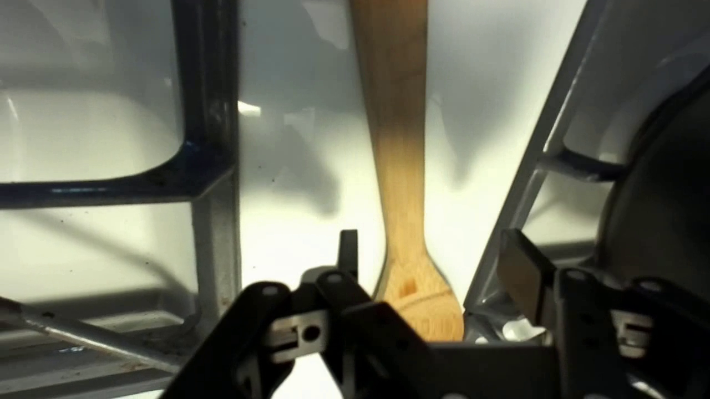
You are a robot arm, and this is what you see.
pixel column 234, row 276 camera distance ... 7.5 in
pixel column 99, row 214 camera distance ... 6.8 in
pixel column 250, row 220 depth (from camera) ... 7.3 in
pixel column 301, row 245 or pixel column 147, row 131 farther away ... pixel column 301, row 245
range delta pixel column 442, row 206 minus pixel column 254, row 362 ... 5.0 in
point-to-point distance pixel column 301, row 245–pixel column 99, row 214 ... 3.5 in
